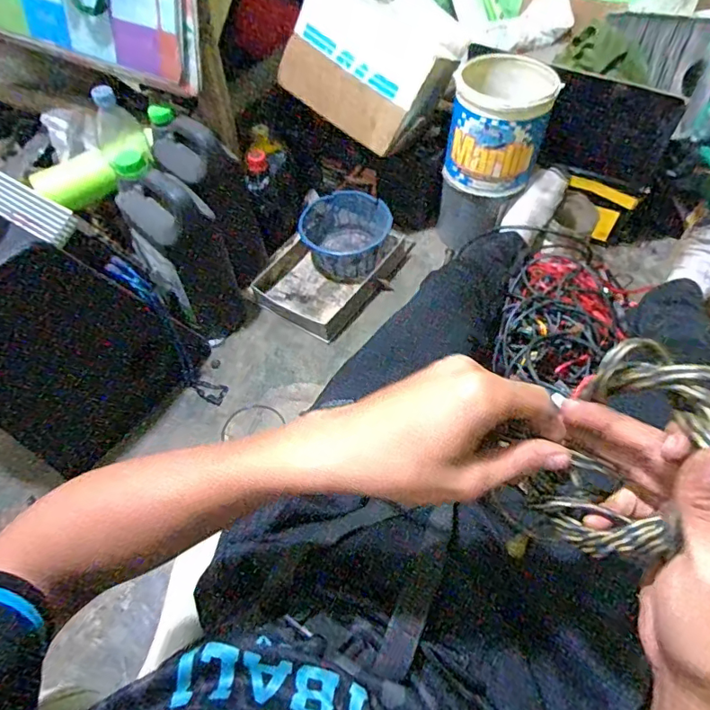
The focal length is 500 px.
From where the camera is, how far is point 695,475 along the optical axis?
0.21m

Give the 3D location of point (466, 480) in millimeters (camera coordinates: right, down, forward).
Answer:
(57, 64, 252)

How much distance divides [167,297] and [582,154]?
859mm

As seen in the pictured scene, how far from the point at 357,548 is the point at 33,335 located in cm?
56.7

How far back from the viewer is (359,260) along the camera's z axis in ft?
3.44

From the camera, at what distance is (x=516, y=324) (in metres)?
0.85

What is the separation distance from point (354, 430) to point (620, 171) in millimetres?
994

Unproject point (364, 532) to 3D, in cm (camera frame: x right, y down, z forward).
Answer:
(0.8, 15.5, 43.2)

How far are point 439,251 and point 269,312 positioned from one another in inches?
16.19

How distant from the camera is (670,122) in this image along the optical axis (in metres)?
0.92

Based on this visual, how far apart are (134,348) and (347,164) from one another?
24.69 inches

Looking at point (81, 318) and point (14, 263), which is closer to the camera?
point (14, 263)

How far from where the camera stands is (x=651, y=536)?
247 millimetres

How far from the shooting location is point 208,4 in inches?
30.88

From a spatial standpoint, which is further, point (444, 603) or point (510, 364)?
point (510, 364)

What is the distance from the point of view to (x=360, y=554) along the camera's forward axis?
0.42 metres

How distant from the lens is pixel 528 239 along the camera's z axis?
3.347 feet

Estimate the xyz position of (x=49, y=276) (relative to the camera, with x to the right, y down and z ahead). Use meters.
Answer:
(-0.417, -0.107, 0.678)

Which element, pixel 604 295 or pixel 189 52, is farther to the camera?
pixel 604 295

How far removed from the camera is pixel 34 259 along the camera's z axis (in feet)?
2.10

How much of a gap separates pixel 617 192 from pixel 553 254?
221 millimetres

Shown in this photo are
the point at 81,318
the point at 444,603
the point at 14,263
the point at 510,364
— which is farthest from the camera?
the point at 510,364

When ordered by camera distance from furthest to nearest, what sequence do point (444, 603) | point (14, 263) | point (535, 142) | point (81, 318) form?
point (535, 142), point (81, 318), point (14, 263), point (444, 603)
